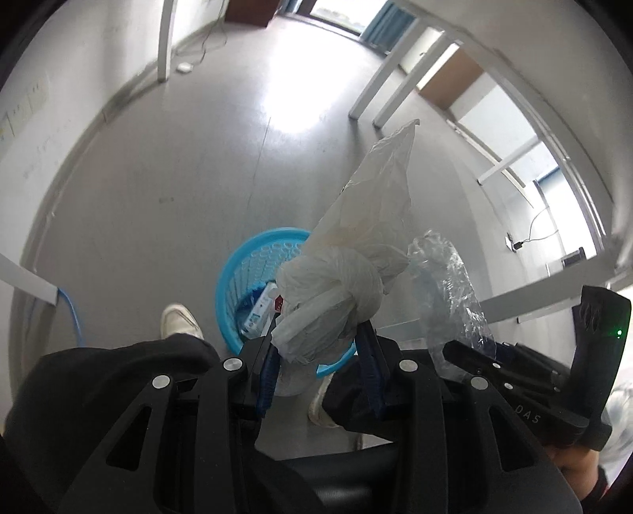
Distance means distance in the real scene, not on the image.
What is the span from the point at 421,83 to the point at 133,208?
7.999ft

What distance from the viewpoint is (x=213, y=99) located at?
0.743 meters

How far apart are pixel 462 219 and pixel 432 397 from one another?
4.215 feet

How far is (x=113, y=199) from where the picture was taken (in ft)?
1.593

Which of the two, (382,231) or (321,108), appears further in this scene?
(321,108)

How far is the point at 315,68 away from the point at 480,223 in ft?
4.508

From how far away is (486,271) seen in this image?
103.4 centimetres

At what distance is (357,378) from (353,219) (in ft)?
1.279

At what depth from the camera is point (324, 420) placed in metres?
0.469

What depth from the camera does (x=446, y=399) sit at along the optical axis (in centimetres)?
6.4

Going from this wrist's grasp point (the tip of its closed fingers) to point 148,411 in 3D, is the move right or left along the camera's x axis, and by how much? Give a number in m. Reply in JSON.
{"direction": "left", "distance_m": 0.054}

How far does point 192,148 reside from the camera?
0.638 m

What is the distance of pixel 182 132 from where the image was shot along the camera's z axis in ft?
2.108

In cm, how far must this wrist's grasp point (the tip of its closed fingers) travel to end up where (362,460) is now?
19.2

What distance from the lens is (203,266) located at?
544 mm

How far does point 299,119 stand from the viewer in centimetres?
87.3

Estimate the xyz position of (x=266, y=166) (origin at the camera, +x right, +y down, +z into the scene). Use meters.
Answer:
(-0.166, -0.312, 0.723)

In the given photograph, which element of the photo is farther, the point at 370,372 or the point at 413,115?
the point at 413,115

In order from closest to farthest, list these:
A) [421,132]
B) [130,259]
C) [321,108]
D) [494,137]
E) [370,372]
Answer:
[370,372], [130,259], [321,108], [421,132], [494,137]

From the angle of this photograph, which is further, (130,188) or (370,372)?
(130,188)

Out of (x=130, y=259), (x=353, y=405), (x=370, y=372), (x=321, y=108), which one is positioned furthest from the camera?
(x=321, y=108)

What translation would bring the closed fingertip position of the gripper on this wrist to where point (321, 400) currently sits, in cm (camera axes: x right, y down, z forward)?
(0.6, 28.1, 36.9)

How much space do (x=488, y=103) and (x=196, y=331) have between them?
260.0 centimetres

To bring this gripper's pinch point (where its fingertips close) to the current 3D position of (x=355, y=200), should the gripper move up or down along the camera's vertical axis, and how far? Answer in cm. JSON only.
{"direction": "up", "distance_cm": 6.4}

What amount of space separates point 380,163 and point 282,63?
1.459 meters

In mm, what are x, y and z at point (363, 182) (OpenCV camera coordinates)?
(22, -39, 111)

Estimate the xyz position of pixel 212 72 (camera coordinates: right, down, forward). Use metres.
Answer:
(-0.503, -0.902, 0.801)
